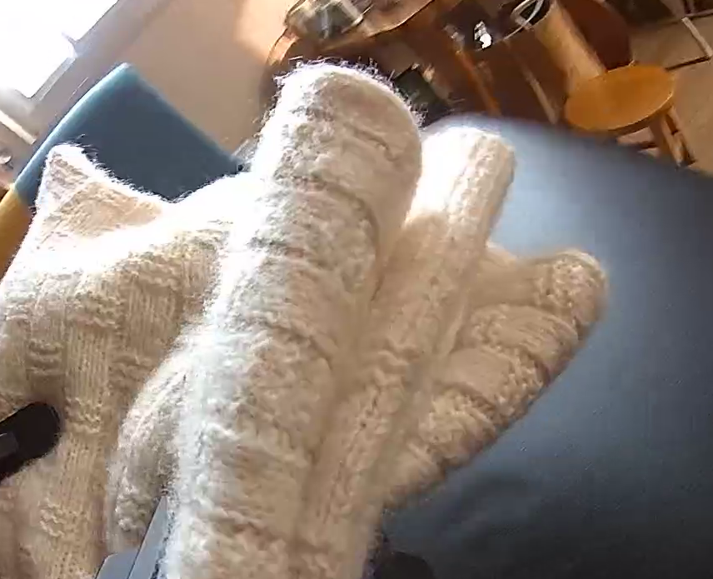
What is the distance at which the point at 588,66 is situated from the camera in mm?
987

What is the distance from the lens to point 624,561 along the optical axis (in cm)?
16.9

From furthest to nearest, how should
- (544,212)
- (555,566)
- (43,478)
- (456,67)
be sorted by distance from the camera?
(456,67) > (544,212) > (555,566) > (43,478)

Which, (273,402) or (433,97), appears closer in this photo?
(273,402)

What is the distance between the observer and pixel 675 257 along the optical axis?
250 millimetres

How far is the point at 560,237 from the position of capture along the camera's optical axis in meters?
0.318

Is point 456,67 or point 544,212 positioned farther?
point 456,67

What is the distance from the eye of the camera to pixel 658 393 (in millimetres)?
211

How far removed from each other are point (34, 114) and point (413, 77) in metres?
1.021

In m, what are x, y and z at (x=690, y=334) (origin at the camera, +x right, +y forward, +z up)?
(0.169, 0.217, -0.014)

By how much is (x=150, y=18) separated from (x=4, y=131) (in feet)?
1.588

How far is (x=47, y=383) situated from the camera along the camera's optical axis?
0.136 metres

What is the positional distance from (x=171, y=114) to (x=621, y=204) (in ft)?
3.137

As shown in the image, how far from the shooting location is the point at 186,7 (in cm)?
116.9

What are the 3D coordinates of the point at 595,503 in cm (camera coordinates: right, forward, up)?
(11.0, 19.6, -8.8)

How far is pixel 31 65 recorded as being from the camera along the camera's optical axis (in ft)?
3.677

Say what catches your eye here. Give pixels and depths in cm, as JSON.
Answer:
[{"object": "round stool", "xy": [620, 97], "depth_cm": 88.7}, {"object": "black seat", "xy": [690, 389], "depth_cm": 20.0}]
